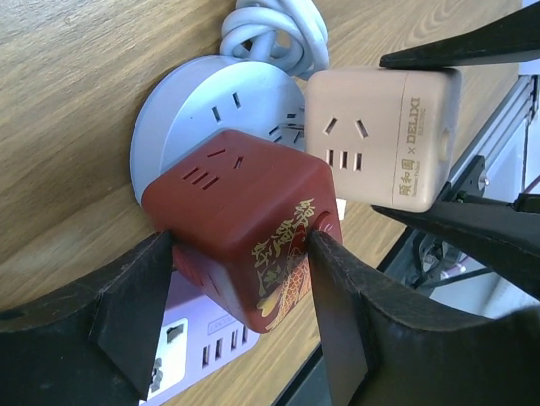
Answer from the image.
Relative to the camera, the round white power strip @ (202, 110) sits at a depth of 16.7 cm.
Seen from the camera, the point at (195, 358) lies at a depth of 19.6 cm.
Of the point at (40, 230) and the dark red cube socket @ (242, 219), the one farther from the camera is the point at (40, 230).
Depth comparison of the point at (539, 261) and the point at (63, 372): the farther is the point at (539, 261).
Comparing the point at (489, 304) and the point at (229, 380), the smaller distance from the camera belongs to the point at (229, 380).
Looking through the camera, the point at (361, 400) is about 8.0 cm away.
